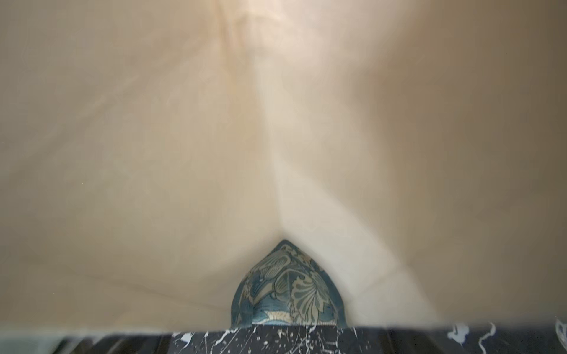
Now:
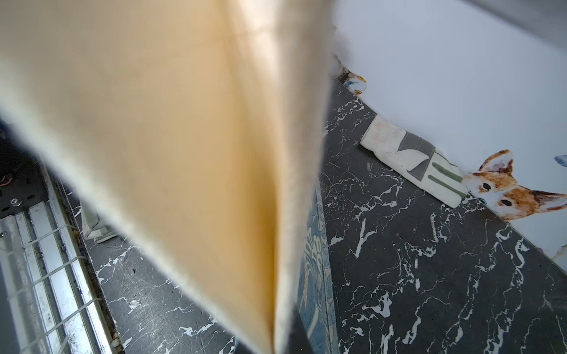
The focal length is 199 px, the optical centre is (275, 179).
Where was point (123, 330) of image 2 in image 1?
out of view
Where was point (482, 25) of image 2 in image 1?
out of view
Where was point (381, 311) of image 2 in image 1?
out of view
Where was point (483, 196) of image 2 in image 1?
out of view
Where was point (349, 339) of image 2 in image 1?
out of view
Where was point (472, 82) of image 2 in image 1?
out of view
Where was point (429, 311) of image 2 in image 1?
out of view
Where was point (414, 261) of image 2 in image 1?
out of view
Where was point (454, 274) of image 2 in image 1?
out of view
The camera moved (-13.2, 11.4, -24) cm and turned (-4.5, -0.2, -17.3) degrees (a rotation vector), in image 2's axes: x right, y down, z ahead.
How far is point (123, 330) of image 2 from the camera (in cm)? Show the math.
Match in image 1: out of view, so can't triangulate
Estimated depth ≈ 29.0 cm
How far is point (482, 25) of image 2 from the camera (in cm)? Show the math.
Match in image 1: out of view, so can't triangulate
Estimated depth ≈ 35.8 cm
